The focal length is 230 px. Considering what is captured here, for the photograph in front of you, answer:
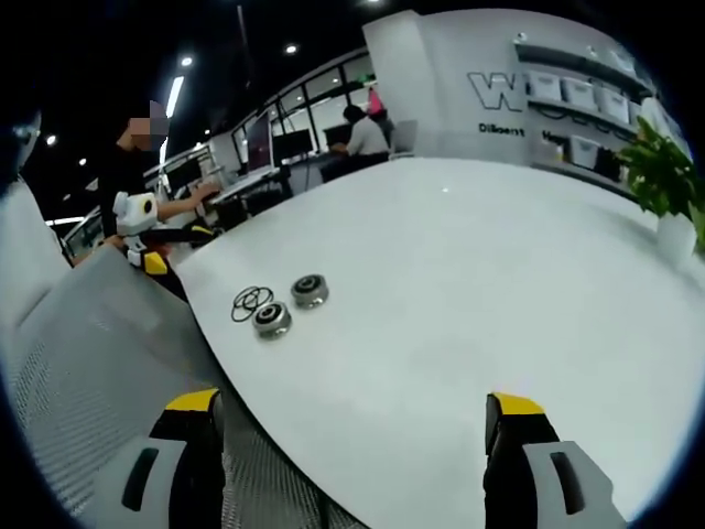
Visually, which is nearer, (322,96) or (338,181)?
(338,181)

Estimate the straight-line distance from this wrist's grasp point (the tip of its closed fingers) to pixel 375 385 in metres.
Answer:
0.044

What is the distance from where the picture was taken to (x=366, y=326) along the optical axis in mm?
217

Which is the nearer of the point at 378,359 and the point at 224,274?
the point at 378,359

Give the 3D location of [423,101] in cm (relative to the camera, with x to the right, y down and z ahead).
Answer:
(69.5, -182.0, 179.3)

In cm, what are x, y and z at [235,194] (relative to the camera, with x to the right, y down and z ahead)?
(-41.6, -29.6, 69.1)

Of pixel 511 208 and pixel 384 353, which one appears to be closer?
pixel 384 353

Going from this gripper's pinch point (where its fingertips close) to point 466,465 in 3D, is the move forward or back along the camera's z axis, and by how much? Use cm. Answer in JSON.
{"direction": "back", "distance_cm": 2.8}

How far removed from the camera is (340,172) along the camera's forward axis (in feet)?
6.644

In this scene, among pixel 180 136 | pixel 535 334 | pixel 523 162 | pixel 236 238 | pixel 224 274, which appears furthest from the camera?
pixel 180 136

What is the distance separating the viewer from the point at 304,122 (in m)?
3.611

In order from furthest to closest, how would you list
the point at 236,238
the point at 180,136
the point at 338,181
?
the point at 180,136, the point at 338,181, the point at 236,238

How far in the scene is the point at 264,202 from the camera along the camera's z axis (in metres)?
2.683

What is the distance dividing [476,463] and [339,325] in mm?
172

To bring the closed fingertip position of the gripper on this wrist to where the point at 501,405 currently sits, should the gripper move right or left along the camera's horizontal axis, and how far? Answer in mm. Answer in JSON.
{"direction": "right", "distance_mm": 61}

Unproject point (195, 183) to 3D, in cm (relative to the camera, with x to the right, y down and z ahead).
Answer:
(-264.2, -159.5, 294.1)

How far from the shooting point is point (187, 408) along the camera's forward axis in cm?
7.2

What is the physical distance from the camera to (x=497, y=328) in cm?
17.8

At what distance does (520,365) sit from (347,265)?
0.240 meters

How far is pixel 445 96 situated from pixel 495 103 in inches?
21.34

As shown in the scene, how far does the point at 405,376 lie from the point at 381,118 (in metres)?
2.667

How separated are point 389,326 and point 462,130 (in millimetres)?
2537

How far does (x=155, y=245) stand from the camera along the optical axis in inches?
11.52

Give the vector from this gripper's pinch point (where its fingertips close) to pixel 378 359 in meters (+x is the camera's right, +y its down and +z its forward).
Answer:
(0.015, 0.004, 0.057)

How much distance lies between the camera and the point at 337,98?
301.8 centimetres

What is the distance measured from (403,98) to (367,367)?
8.637 ft

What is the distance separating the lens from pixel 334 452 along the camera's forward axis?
0.408 ft
